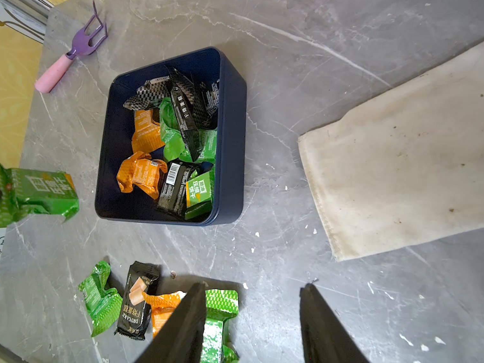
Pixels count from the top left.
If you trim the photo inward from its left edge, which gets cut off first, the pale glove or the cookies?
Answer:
the cookies
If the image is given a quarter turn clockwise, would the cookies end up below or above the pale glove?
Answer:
above
